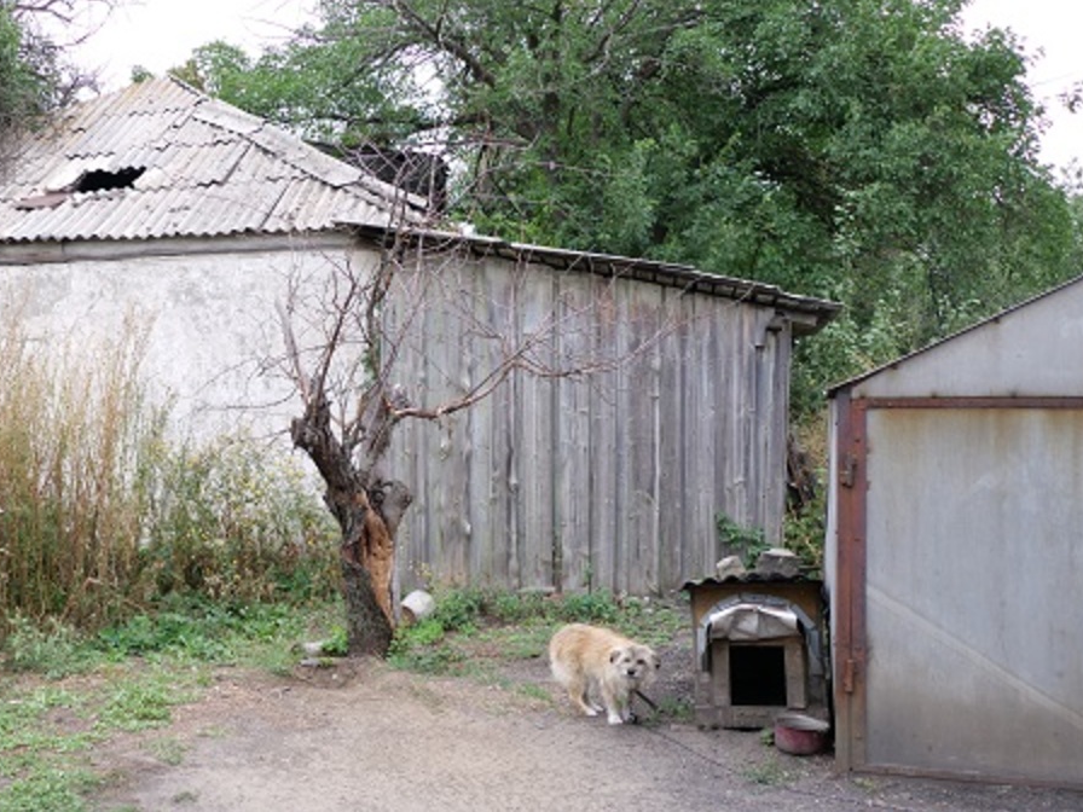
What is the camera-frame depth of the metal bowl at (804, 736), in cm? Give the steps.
Edges: (772, 731), (829, 731)
Real size across the view ≈ 25.1 cm
Size in the image = 829 − 772 = 57 px
Focal length ≈ 1290 px
Depth = focal length × real size / size in the image = 1290 × 25.1 / 57 = 568.1 cm
